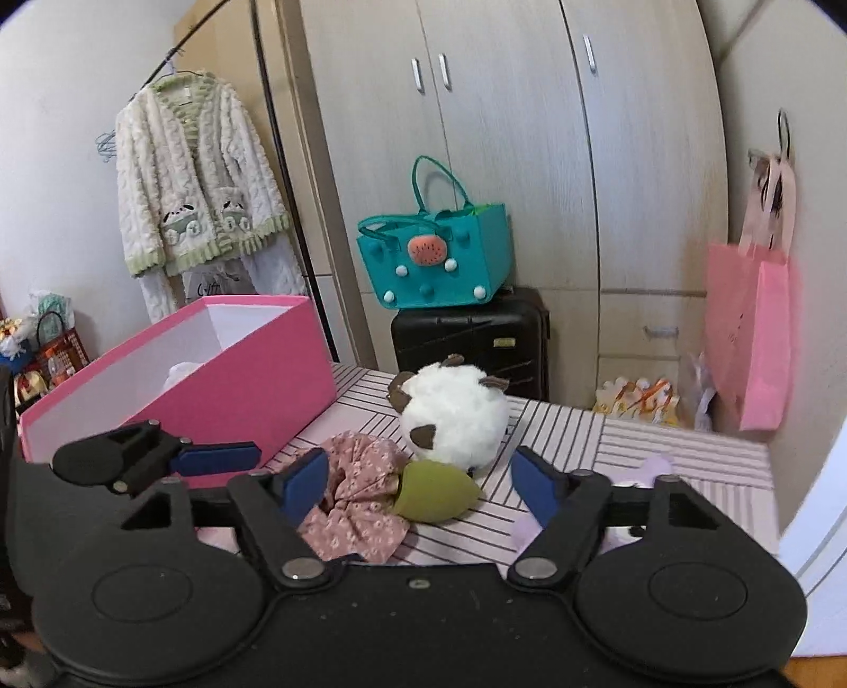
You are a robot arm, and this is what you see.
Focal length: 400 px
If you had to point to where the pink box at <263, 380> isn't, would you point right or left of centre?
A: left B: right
B
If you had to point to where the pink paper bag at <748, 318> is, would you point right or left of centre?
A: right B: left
A
